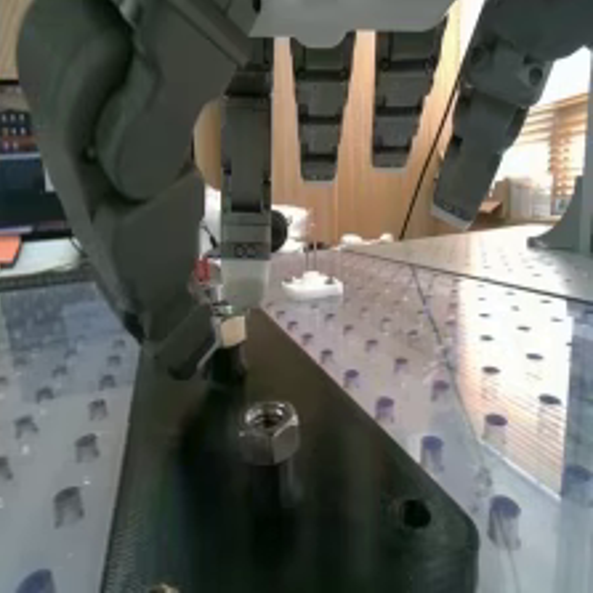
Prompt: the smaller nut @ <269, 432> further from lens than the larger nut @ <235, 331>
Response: no

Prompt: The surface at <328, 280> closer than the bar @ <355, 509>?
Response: no

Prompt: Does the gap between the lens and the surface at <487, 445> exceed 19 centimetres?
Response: no

